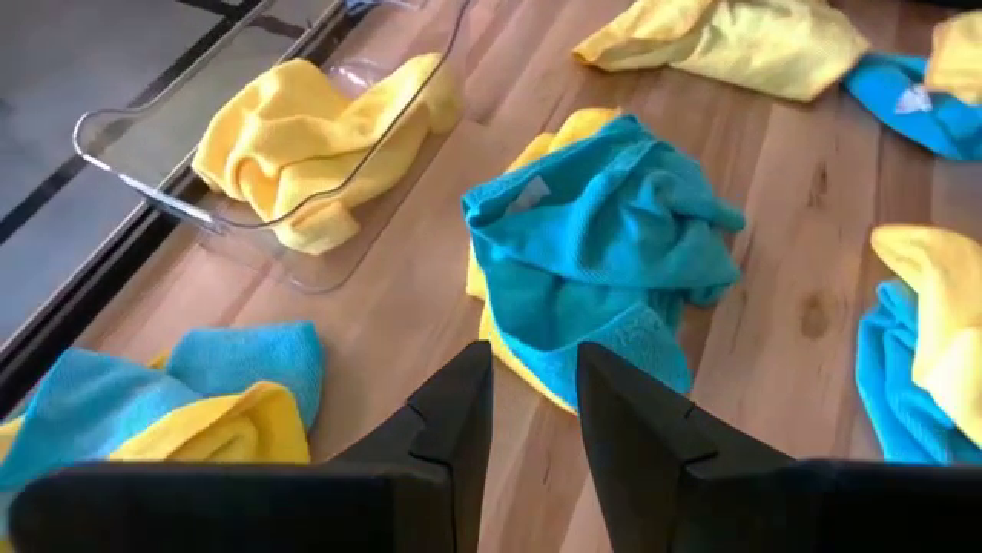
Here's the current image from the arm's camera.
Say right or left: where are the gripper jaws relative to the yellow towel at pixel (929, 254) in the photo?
Left.
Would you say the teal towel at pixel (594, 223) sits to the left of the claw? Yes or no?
No.
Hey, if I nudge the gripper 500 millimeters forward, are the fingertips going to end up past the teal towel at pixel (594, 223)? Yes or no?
Yes.
